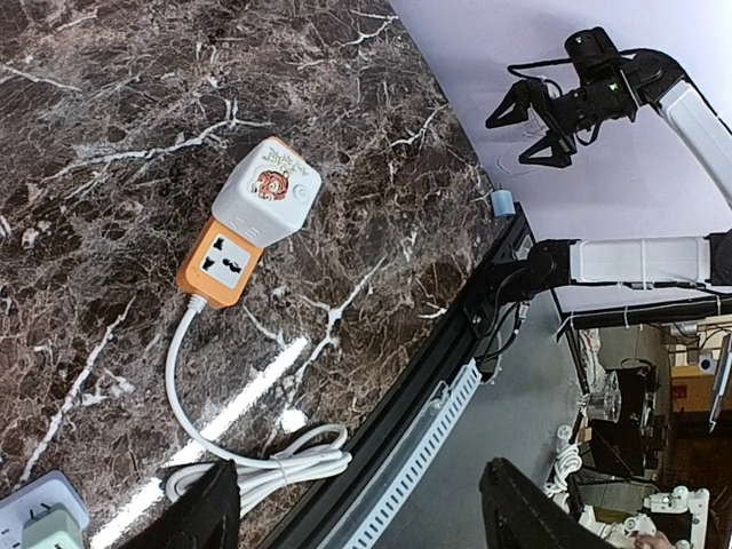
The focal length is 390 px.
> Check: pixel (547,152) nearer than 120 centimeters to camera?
Yes.
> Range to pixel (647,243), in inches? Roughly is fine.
15 inches.
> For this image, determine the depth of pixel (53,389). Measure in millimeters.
221 millimeters.
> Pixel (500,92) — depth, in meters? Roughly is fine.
0.61 meters.
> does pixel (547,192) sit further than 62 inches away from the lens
No.
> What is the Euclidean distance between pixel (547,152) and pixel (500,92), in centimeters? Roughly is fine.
15 centimeters.
